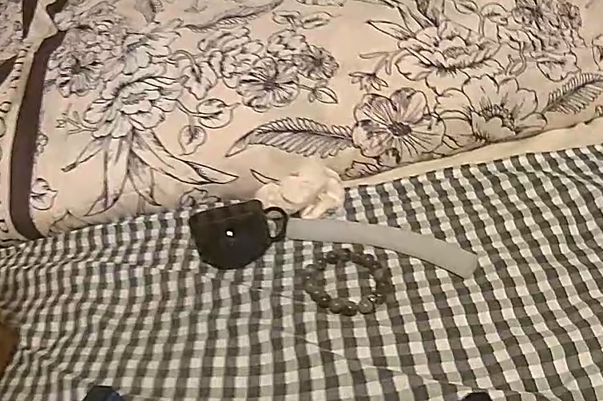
<question>Tell me the actual length of the small black case @ column 232, row 233. Report lengths in m. Tell me briefly.</question>
<answer>Looks like 0.096 m.</answer>
<question>will need to grip the small black case @ column 232, row 233, how wide is it
Report lengths in m. Tell me briefly.</question>
<answer>Somewhere near 0.060 m.</answer>
<question>If I'm looking through this camera, how far away is the white tube @ column 390, row 240? Report lengths in m. Tell me briefly.</question>
<answer>The depth is 0.427 m.</answer>
<question>Please tell me the depth of the white scrunchie @ column 304, row 195 as seen from the camera. Report lengths in m. Tell me briefly.</question>
<answer>Approximately 0.477 m.</answer>
